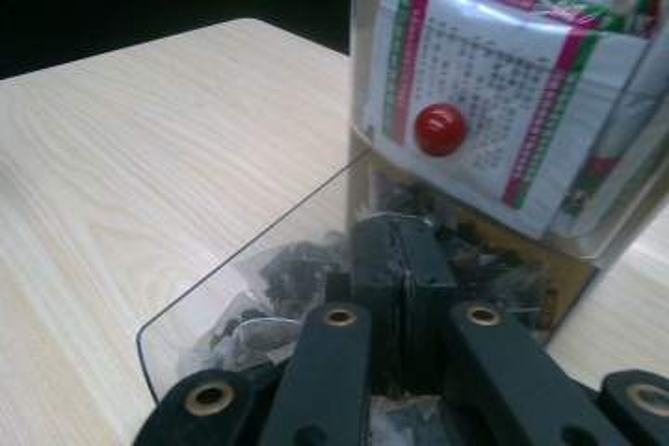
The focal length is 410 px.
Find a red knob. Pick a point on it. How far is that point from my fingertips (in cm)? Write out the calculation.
Where the fingertips would meet: at (380, 246), depth ≈ 11.2 cm
Red knob: at (439, 129), depth ≈ 12.7 cm
Ahead = object depth − fingertip depth = 12.7 − 11.2 = 1.5 cm
Right of the fingertips ≈ 2.0 cm
Down from the fingertips ≈ -3.6 cm
Distance = √(ahead² + right² + down²) = √(1.5² + 2.0² + (-3.6)²) = 4.4 cm
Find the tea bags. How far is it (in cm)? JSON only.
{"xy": [279, 274], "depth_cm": 18.7}
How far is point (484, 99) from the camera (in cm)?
12.4
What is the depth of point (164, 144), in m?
0.357
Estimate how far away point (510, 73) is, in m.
0.115
